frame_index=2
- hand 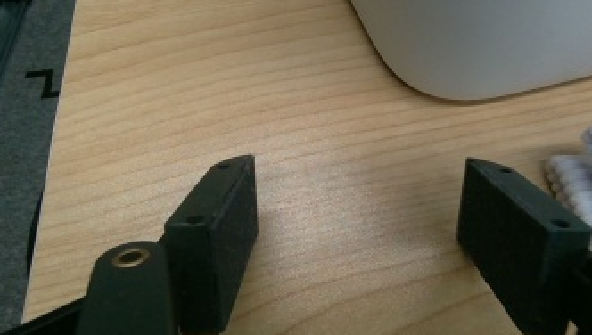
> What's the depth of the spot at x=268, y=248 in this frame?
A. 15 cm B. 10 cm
A
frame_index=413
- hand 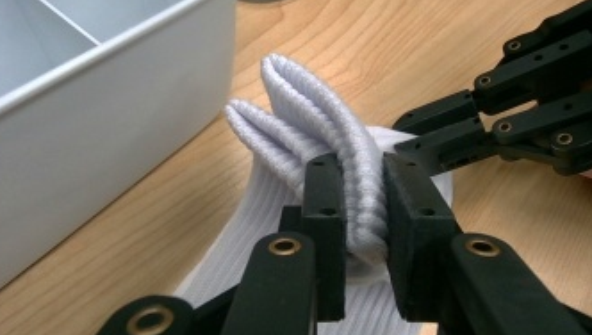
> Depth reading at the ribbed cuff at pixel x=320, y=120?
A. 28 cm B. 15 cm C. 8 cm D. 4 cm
B
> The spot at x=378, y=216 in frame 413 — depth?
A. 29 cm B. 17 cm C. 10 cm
C
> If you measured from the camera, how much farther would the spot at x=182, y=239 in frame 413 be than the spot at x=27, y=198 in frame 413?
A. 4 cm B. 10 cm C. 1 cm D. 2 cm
A
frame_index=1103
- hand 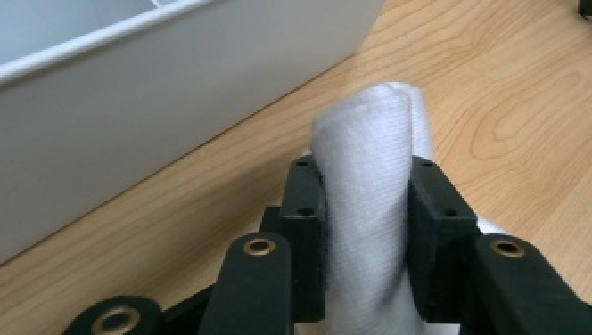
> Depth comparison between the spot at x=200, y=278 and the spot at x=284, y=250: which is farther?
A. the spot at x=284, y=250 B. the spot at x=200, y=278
B
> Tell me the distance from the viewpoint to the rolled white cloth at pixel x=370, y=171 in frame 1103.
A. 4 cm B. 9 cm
B
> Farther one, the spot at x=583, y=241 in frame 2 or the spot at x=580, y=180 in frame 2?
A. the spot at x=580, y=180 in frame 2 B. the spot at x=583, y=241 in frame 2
A
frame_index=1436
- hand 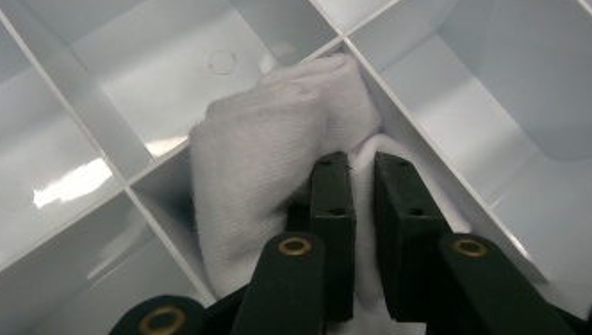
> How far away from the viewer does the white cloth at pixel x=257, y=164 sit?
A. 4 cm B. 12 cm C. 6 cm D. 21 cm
B
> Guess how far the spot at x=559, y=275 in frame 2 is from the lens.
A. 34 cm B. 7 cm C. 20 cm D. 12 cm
B
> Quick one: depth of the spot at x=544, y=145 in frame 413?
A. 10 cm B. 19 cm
B
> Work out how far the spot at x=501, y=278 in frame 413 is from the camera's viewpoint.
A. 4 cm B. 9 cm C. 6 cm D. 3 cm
C
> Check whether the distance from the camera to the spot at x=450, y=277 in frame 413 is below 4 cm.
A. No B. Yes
A
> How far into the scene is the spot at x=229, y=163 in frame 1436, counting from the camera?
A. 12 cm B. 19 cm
A
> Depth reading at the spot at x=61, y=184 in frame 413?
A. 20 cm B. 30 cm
A
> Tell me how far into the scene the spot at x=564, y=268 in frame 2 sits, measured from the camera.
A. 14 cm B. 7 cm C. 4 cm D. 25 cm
B
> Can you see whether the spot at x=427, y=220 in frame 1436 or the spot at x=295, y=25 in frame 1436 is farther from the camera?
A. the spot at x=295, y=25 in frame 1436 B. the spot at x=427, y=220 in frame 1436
A
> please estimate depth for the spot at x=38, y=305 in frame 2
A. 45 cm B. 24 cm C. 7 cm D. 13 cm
D
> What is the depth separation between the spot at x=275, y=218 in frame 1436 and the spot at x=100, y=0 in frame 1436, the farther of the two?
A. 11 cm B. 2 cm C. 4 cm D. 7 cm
A
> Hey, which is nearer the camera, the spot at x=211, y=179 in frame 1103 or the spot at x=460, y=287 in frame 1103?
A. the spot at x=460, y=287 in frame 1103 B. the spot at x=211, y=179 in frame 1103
A
